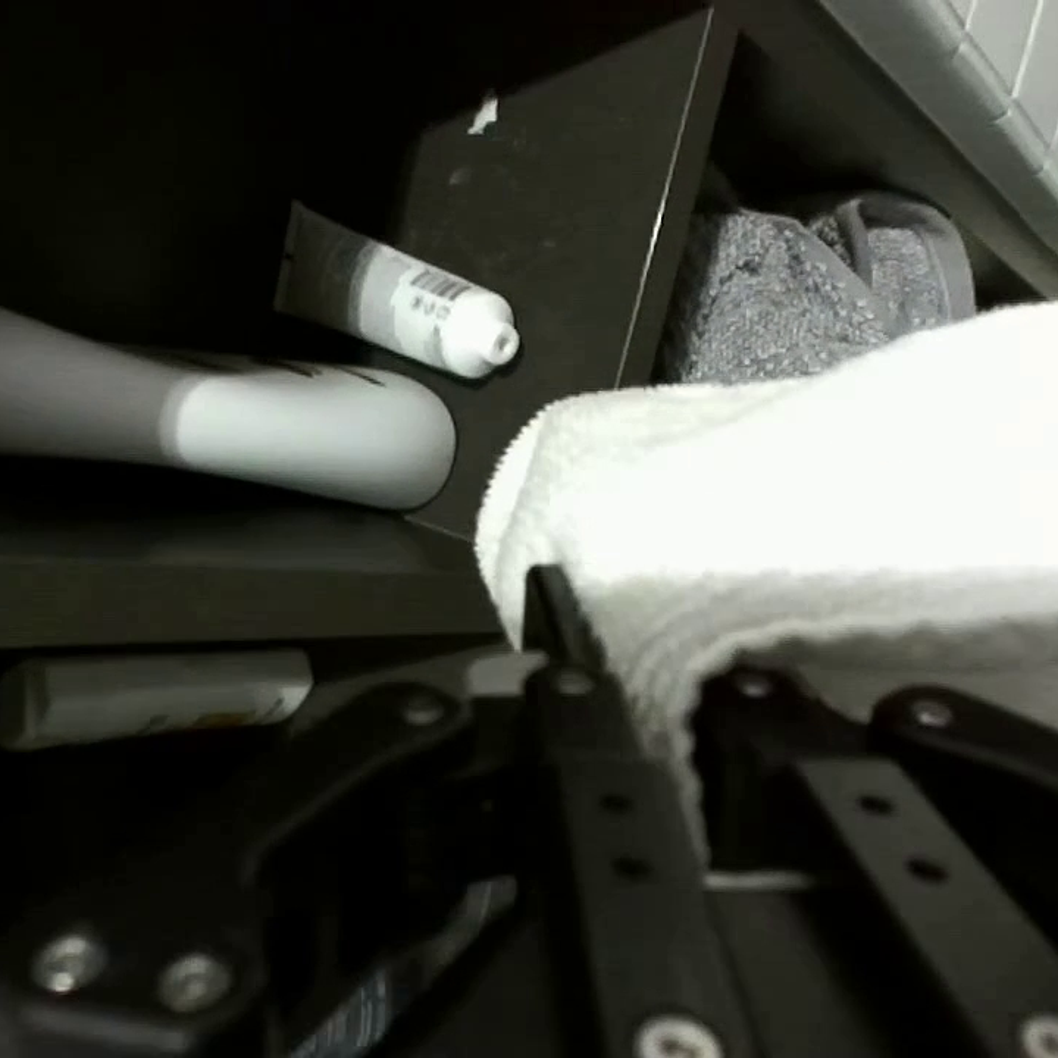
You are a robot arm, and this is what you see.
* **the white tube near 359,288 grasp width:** 3.4 centimeters
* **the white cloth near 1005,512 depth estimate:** 13.9 centimeters
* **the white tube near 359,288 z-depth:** 40.9 centimeters
